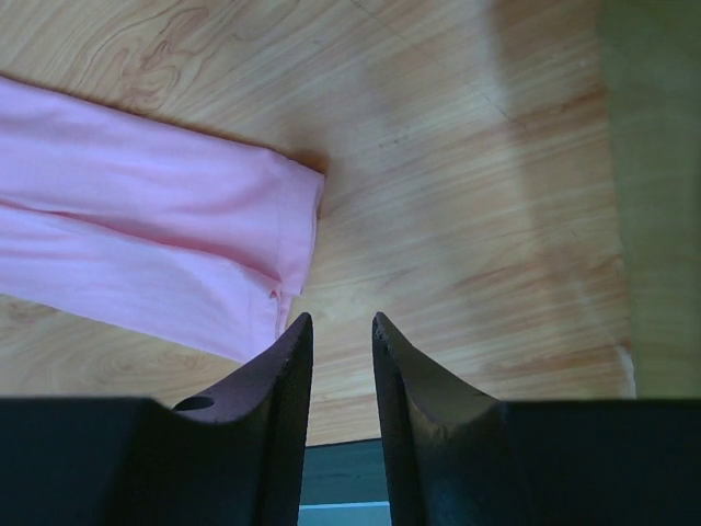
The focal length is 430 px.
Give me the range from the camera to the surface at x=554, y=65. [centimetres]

Around 19.7 cm.

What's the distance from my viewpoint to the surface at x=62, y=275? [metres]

The camera is 0.355 m from the surface at x=62, y=275.

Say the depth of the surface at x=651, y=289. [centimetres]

26.2 cm.

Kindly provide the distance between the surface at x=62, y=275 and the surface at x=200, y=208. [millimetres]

Around 166 mm.

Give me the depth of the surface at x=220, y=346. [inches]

That's 15.0 in.

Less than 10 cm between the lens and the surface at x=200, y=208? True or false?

false

